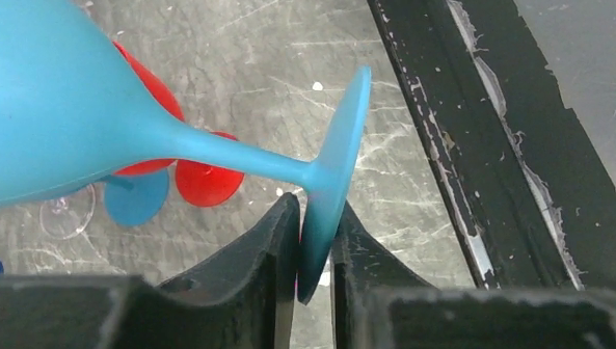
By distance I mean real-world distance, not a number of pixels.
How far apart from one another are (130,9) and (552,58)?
45.9 cm

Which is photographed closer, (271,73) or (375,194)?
(375,194)

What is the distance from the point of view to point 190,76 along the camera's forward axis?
47.5 centimetres

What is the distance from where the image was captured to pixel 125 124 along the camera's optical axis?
12.8cm

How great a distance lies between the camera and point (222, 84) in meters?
0.459

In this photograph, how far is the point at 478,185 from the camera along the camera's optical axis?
354 mm

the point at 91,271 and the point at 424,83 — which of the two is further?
the point at 91,271

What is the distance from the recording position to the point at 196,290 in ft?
0.250

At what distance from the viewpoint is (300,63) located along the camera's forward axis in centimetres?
43.7

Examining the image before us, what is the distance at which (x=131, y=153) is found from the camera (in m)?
0.133

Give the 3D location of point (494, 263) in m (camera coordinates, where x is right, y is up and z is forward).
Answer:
(0.142, -0.067, 0.336)

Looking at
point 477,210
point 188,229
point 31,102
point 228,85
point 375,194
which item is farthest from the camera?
point 228,85

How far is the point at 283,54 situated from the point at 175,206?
0.596 ft

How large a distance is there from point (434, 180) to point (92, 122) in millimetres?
294

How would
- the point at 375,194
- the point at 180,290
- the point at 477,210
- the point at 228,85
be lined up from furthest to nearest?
the point at 228,85
the point at 375,194
the point at 477,210
the point at 180,290

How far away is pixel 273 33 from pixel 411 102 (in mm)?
163

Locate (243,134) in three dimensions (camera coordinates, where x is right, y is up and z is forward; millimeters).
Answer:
(-61, 39, 436)

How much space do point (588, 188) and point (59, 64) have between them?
0.347 meters

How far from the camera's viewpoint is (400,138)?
1.263 feet

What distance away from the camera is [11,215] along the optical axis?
501mm

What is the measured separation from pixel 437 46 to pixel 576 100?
0.124 meters

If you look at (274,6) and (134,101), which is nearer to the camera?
(134,101)

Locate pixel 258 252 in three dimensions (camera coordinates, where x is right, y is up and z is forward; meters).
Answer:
(-0.010, -0.016, 0.097)
